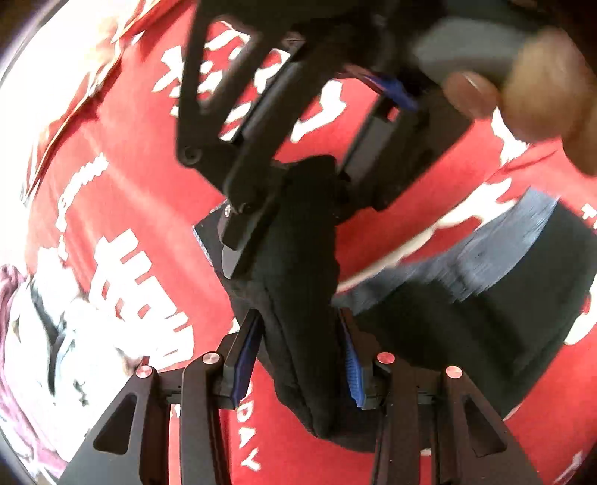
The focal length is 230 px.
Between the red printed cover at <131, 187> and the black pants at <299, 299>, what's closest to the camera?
the black pants
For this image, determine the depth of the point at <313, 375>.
4.3 in
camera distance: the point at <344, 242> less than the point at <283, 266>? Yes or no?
no
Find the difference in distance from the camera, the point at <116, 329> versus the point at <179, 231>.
2.0 in
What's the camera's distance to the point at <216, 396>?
2.6 in
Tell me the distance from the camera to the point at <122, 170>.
10.8 in
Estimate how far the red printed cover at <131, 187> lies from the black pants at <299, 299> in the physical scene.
14.0 in
